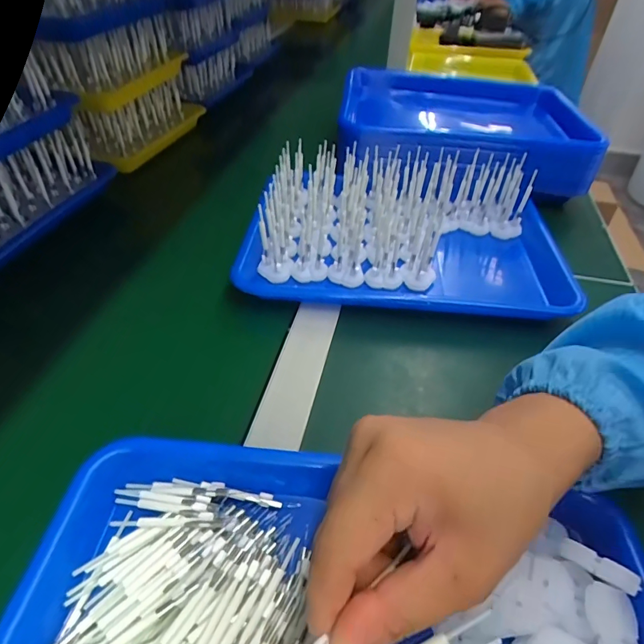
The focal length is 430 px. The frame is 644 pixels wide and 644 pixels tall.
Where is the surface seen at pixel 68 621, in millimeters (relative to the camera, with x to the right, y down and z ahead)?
(-132, 156, 224)

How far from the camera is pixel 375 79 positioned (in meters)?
0.668

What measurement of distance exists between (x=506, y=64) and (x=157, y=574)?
1301 millimetres

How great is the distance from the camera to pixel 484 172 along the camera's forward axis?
0.512 metres

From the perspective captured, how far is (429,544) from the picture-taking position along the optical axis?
178 mm

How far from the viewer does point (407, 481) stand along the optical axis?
6.64 inches

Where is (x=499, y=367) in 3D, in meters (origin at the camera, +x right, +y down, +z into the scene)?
(0.155, 0.039, 0.373)

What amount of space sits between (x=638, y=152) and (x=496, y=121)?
2.102 m

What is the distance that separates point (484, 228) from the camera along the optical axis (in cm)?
51.9

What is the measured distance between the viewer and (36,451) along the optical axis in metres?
0.743

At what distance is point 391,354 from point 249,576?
21.7 centimetres

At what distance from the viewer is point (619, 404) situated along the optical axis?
0.227 m

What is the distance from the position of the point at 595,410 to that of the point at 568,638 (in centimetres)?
11.0

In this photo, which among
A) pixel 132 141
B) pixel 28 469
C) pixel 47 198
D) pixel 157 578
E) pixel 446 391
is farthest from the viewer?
pixel 28 469

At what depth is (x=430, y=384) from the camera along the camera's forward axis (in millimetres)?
360

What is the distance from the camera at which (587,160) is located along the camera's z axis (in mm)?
528

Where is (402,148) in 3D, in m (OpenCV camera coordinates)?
(0.094, -0.204, 0.504)

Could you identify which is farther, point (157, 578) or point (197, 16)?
point (197, 16)

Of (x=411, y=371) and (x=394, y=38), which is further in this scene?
(x=394, y=38)

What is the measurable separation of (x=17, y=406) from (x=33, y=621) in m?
0.626

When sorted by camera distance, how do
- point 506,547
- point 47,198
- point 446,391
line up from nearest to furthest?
1. point 506,547
2. point 446,391
3. point 47,198

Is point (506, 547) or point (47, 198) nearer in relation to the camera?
point (506, 547)

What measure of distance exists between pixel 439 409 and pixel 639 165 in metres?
2.698
